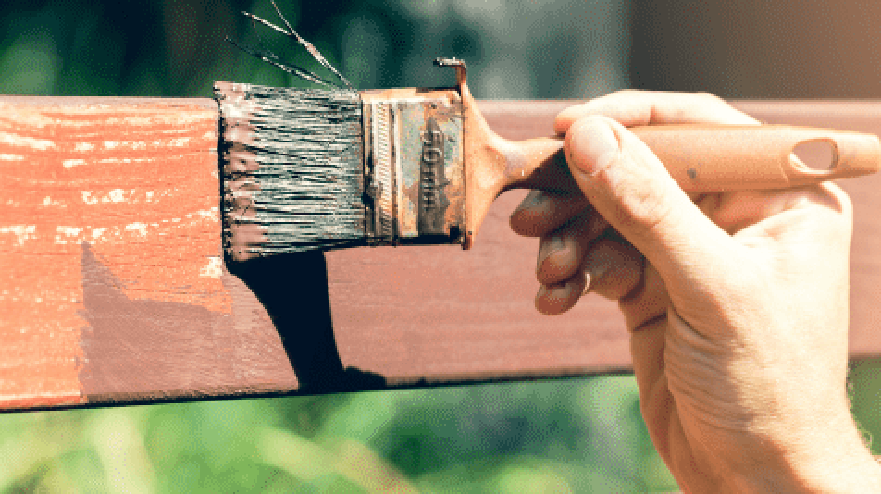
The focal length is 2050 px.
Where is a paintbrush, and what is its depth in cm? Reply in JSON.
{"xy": [443, 163], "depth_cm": 69.6}
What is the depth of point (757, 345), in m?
0.677
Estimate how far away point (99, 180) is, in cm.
69.2
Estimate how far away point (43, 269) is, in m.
0.686
